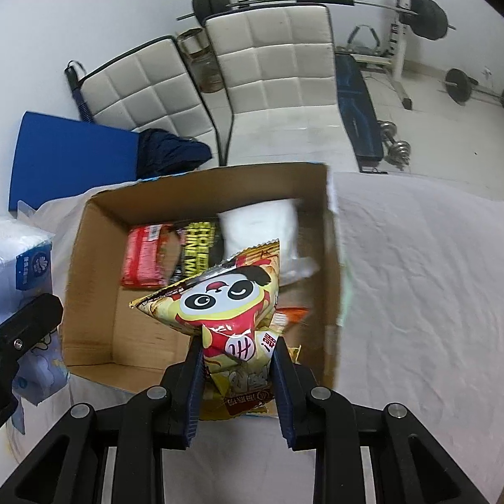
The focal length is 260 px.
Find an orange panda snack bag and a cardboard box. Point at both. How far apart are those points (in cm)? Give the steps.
Orange panda snack bag: at (229, 303), depth ≈ 10.6 cm
Cardboard box: at (112, 345), depth ≈ 36.5 cm
Difference in the image plane ≈ 21.6 cm
Depth difference = 36.5 − 10.6 = 25.9 cm
Straight-line distance = √(difference in the image plane² + depth difference²) = √(21.6² + 25.9²) = 33.7 cm
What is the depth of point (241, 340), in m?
0.096
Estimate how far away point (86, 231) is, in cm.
32.1
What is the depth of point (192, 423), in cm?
7.4
